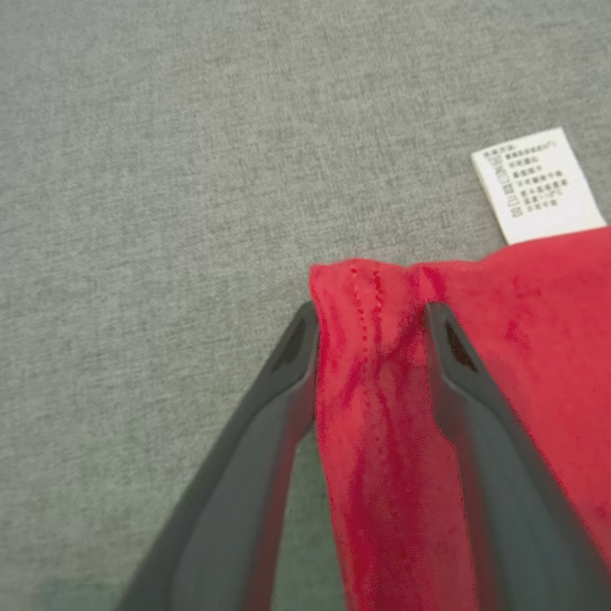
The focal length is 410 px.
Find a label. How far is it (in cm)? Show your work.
Location: (529, 172)
Edge pixels: (493, 209), (582, 171)
Apparent size = √((582 - 493)² + (209 - 171)²) = 97 px
Real size ≈ 2.6 cm
Depth = focal length × real size / apparent size = 410 × 2.6 / 97 = 11.0 cm
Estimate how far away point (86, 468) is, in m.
0.10
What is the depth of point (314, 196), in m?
0.11
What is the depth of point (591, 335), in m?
0.10
